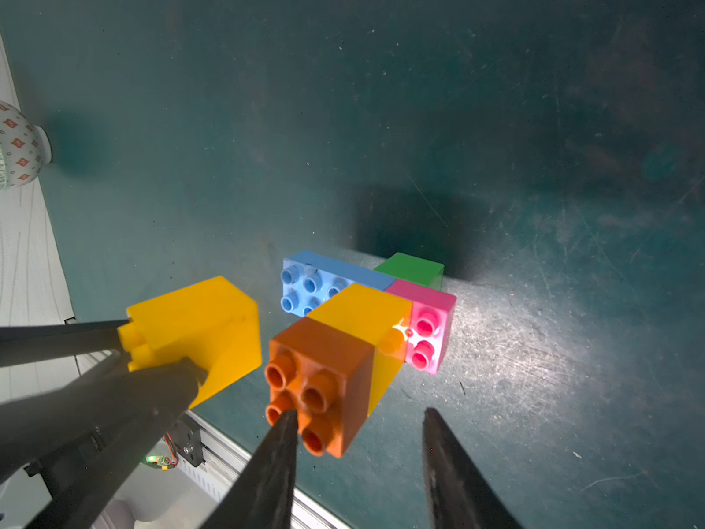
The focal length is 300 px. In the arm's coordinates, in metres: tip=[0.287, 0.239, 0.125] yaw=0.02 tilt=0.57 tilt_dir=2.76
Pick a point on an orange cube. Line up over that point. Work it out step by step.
Orange cube: at (319, 370)
Spot straight below the gripper: (350, 429)
Error right in the image ~ -0.011 m
Error up in the image ~ 0.019 m
Image right, in the arm's axes = (cos(yaw), sin(yaw)) = (cos(0.02), sin(0.02)) = (1.000, 0.020)
Image up, in the arm's axes = (-sin(yaw), cos(yaw)) = (-0.020, 1.000)
Move = error right * image right + error up * image up = -0.011 * (1.000, 0.020) + 0.019 * (-0.020, 1.000) = (-0.011, 0.019) m
New position = tip + move = (0.287, 0.239) + (-0.011, 0.019) = (0.276, 0.258) m
Length of the move = sqrt((-0.011)**2 + 0.019**2) = 0.022 m
Lined up already (within 0.02 m)? 0.022 >= 0.02, so no
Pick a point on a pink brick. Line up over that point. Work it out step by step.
Pink brick: at (433, 305)
Spot straight below the gripper: (350, 429)
Error right in the image ~ 0.008 m
Error up in the image ~ 0.022 m
Image right, in the arm's axes = (cos(yaw), sin(yaw)) = (cos(0.02), sin(0.02)) = (1.000, 0.020)
Image up, in the arm's axes = (-sin(yaw), cos(yaw)) = (-0.020, 1.000)
Move = error right * image right + error up * image up = 0.008 * (1.000, 0.020) + 0.022 * (-0.020, 1.000) = (0.008, 0.022) m
New position = tip + move = (0.287, 0.239) + (0.008, 0.022) = (0.295, 0.261) m
Length of the move = sqrt(0.008**2 + 0.022**2) = 0.023 m
Lined up already (within 0.02 m)? 0.023 >= 0.02, so no
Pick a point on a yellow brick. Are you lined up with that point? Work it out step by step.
Yellow brick: at (198, 322)
Spot straight below the gripper: (350, 429)
Error right in the image ~ -0.060 m
Error up in the image ~ 0.025 m
Image right, in the arm's axes = (cos(yaw), sin(yaw)) = (cos(0.02), sin(0.02)) = (1.000, 0.020)
Image up, in the arm's axes = (-sin(yaw), cos(yaw)) = (-0.020, 1.000)
Move = error right * image right + error up * image up = -0.060 * (1.000, 0.020) + 0.025 * (-0.020, 1.000) = (-0.060, 0.024) m
New position = tip + move = (0.287, 0.239) + (-0.060, 0.024) = (0.227, 0.263) m
Length of the move = sqrt((-0.060)**2 + 0.024**2) = 0.065 m
Lined up (within 0.02 m)? 0.065 >= 0.02, so no
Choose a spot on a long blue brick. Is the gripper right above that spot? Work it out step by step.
Long blue brick: at (316, 276)
Spot straight below the gripper: (350, 429)
Error right in the image ~ -0.057 m
Error up in the image ~ 0.025 m
Image right, in the arm's axes = (cos(yaw), sin(yaw)) = (cos(0.02), sin(0.02)) = (1.000, 0.020)
Image up, in the arm's axes = (-sin(yaw), cos(yaw)) = (-0.020, 1.000)
Move = error right * image right + error up * image up = -0.057 * (1.000, 0.020) + 0.025 * (-0.020, 1.000) = (-0.058, 0.024) m
New position = tip + move = (0.287, 0.239) + (-0.058, 0.024) = (0.229, 0.263) m
Length of the move = sqrt((-0.058)**2 + 0.024**2) = 0.063 m
Lined up (within 0.02 m)? 0.063 >= 0.02, so no
